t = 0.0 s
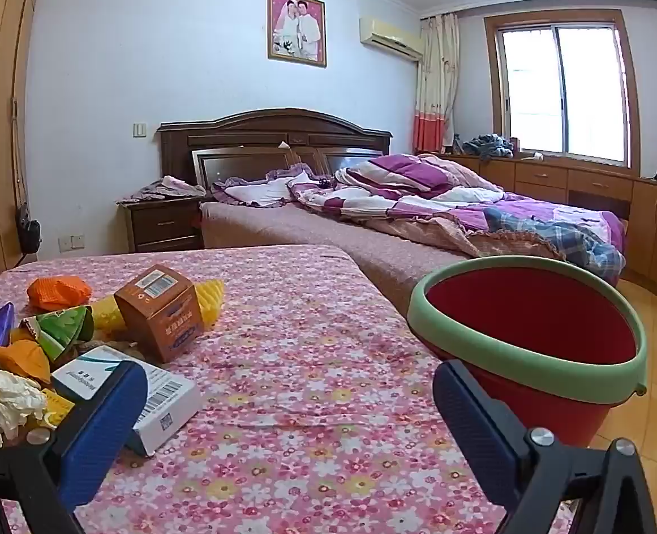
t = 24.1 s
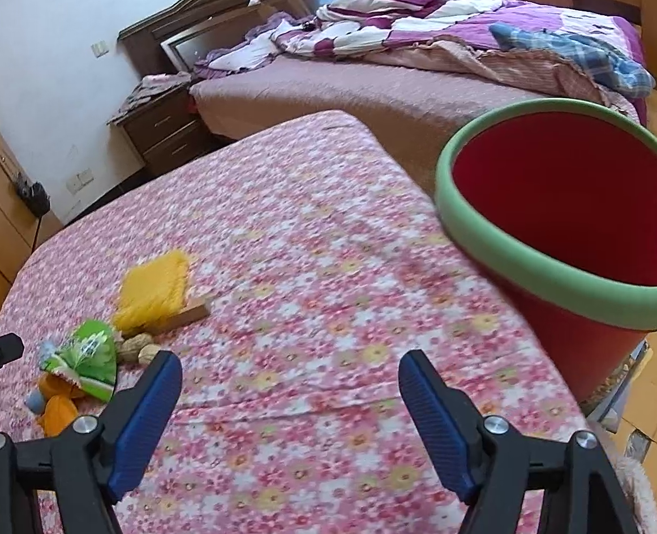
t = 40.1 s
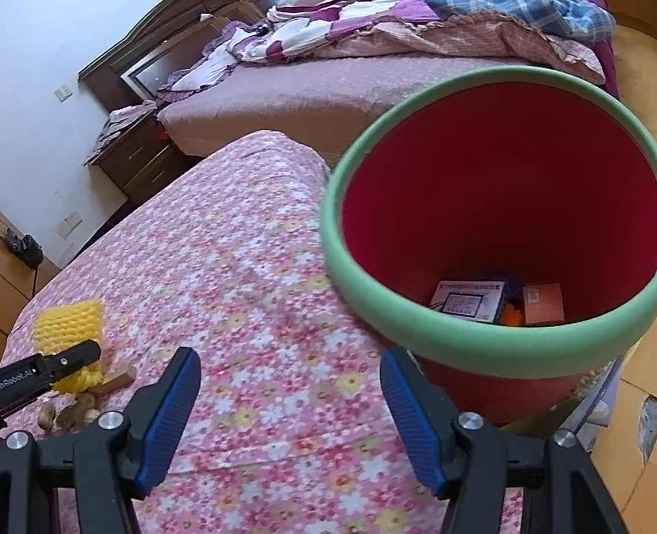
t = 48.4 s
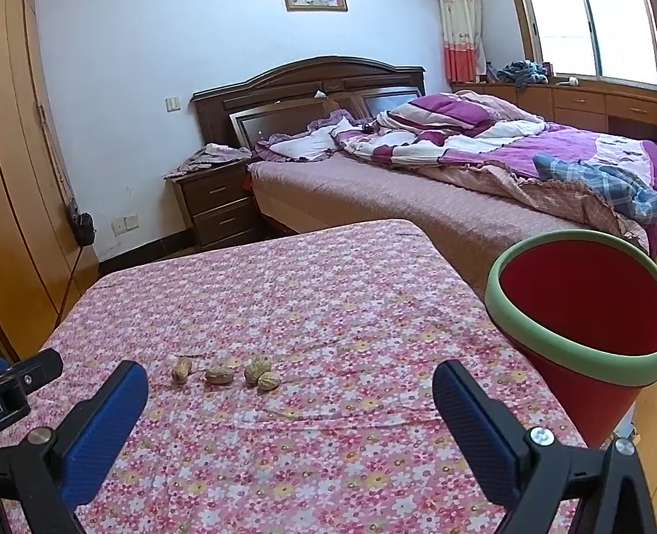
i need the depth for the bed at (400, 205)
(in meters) I'd say 1.03 m.
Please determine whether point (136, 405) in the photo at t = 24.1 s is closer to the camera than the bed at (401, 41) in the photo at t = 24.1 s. Yes
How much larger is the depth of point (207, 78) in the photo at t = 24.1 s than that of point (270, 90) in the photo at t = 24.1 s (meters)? 0.59 m, approximately.
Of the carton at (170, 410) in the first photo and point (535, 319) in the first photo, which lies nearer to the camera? Pretty sure it's the carton at (170, 410) in the first photo.
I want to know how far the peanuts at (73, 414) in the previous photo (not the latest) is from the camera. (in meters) Looks like 0.21 m.
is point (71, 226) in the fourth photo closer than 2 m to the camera Yes
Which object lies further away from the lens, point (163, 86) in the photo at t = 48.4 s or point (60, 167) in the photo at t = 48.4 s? It's point (163, 86) in the photo at t = 48.4 s.
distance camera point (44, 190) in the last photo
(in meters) That's 1.06 m.
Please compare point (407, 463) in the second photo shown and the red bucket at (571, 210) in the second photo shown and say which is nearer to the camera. Point (407, 463) in the second photo shown is nearer the lens.
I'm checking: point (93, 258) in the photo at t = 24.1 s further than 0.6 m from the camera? No
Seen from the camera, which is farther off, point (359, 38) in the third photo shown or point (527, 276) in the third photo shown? Point (359, 38) in the third photo shown, I'd say.
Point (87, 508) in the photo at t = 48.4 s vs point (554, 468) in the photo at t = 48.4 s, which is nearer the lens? Should be point (554, 468) in the photo at t = 48.4 s.
